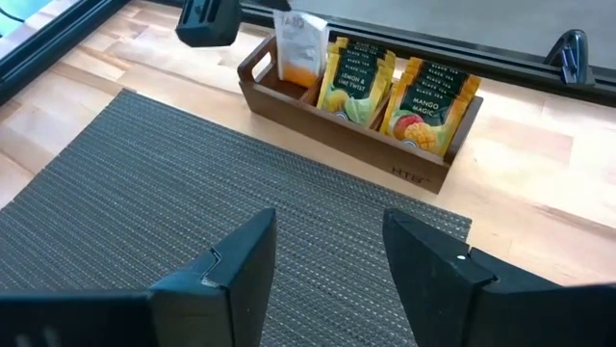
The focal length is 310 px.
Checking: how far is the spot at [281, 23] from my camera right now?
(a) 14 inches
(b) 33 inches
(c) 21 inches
a
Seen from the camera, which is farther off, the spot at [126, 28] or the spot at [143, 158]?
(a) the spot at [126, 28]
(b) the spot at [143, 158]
a
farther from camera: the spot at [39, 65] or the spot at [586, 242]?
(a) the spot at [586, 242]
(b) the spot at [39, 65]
b
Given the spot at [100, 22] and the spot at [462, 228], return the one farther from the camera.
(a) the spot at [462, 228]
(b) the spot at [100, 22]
b
